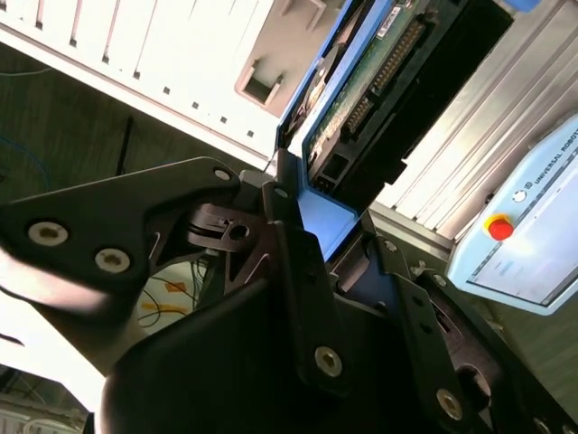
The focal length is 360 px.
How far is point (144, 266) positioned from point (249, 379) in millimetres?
30

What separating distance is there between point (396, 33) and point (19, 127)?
166.4cm

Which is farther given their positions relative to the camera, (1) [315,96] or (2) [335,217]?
(1) [315,96]

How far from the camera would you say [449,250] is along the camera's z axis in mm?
573

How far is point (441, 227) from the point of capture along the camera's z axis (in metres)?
0.551

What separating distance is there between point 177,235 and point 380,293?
61 mm

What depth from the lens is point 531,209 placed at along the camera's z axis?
48.8 centimetres

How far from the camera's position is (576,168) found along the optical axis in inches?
18.13

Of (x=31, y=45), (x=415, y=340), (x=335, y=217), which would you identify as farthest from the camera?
(x=31, y=45)

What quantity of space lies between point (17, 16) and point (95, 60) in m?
0.092

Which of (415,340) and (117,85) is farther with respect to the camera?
(117,85)

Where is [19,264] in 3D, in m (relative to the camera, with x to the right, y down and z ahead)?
(-0.046, 0.009, 0.061)

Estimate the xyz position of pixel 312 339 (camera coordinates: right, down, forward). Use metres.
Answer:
(0.005, 0.024, 0.069)

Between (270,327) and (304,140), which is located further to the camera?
(304,140)

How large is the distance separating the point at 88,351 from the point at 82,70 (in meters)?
0.488

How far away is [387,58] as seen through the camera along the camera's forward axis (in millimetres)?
111

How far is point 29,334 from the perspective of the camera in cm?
6.9

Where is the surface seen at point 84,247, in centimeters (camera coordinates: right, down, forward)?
(-3.9, 0.6, 6.7)

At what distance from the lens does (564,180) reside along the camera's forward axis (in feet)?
1.534

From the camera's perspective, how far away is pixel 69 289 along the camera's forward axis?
6.3 cm

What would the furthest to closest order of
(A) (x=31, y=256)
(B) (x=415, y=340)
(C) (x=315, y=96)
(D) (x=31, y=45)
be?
(D) (x=31, y=45), (C) (x=315, y=96), (B) (x=415, y=340), (A) (x=31, y=256)

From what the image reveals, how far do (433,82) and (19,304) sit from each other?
118mm

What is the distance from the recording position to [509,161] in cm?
49.1
